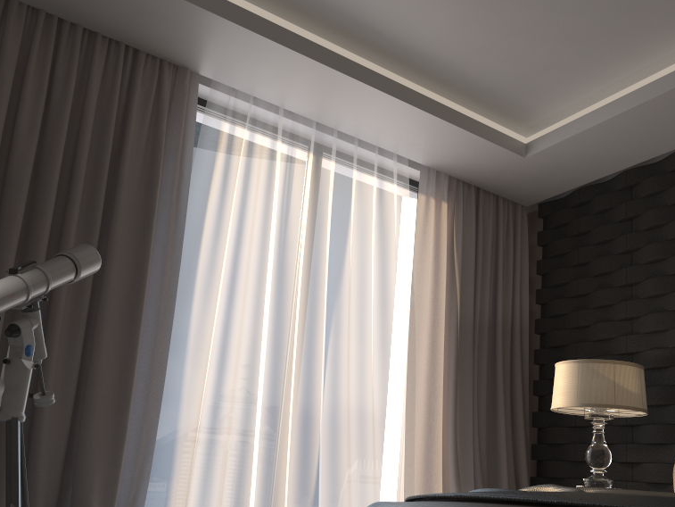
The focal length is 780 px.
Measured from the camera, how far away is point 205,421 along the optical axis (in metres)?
3.79

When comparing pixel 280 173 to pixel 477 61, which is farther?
pixel 280 173

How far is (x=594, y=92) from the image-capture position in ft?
13.3

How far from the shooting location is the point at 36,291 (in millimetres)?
2706

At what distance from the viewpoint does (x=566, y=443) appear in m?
4.54

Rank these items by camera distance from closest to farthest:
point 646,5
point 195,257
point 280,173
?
1. point 646,5
2. point 195,257
3. point 280,173

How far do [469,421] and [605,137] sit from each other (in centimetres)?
181

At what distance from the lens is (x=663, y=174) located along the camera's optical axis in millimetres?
4257

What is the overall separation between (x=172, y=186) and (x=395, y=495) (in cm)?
205

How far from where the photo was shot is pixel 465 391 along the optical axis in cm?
464

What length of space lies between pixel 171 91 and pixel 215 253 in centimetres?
81

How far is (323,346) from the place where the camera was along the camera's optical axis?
4.14 meters

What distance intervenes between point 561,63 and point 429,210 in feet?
4.18

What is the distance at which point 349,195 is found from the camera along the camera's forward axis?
4.44 meters

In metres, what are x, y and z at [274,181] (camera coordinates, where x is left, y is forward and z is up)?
(0.32, 4.14, 0.37)

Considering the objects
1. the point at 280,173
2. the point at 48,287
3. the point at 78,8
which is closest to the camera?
the point at 48,287

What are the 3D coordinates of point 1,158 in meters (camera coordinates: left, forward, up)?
(1.39, 3.45, 0.39)

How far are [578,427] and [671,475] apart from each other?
76cm

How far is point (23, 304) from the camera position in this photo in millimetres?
2697

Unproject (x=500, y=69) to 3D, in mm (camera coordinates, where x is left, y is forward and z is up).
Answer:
(-832, 3958, 938)

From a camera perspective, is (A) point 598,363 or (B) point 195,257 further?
(B) point 195,257

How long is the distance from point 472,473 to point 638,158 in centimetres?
206

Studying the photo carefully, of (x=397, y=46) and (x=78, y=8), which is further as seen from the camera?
(x=397, y=46)
